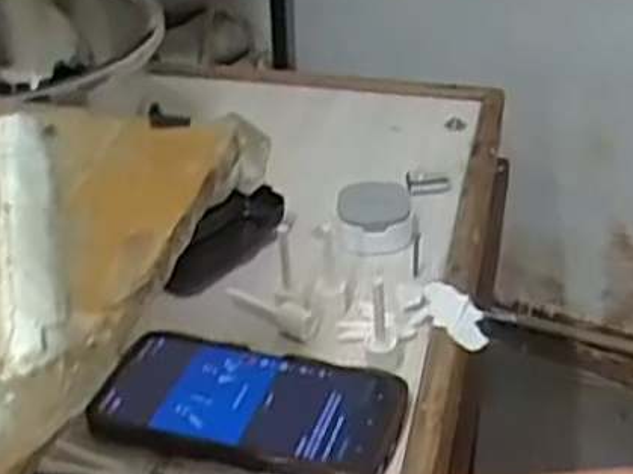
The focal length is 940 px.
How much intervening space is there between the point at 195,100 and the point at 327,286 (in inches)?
13.34

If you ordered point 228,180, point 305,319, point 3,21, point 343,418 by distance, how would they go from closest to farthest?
point 228,180 → point 343,418 → point 305,319 → point 3,21

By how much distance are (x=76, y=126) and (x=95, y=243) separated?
0.095 metres

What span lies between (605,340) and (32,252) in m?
1.372

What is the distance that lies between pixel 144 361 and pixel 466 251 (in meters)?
0.227

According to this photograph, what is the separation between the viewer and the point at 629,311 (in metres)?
1.560

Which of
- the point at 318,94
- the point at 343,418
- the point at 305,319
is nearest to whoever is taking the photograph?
the point at 343,418

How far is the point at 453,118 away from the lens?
83.9 cm

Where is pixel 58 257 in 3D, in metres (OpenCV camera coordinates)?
(-0.104, 0.008, 0.390)

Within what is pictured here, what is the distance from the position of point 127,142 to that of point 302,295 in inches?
7.24

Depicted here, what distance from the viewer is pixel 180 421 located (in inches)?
20.61

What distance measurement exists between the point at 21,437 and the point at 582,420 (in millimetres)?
1456

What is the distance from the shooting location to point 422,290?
0.613m

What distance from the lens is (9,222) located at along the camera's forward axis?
39.0cm

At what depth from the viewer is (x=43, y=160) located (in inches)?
17.27

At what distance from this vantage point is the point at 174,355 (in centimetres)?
56.7

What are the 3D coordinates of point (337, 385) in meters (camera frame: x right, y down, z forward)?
(0.012, 0.084, 0.534)

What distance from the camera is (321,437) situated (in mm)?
508

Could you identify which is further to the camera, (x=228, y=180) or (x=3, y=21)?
(x=3, y=21)

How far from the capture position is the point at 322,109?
841mm

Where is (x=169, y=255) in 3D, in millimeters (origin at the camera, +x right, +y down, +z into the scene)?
(-62, 8, 404)

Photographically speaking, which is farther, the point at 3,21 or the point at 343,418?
the point at 3,21
